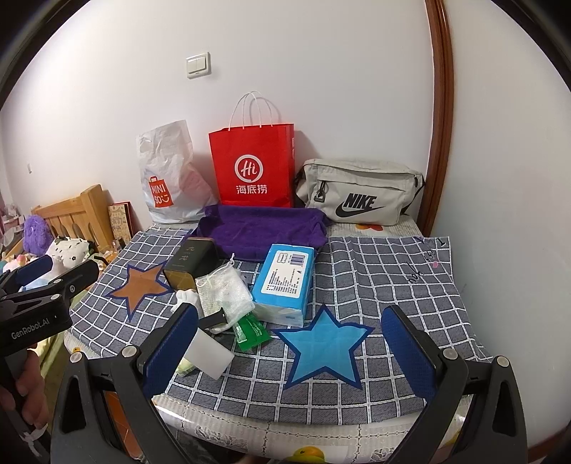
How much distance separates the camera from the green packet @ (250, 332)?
0.322 metres.
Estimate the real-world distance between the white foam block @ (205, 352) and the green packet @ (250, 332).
0.080 metres.
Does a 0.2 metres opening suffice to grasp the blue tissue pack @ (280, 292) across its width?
Yes.
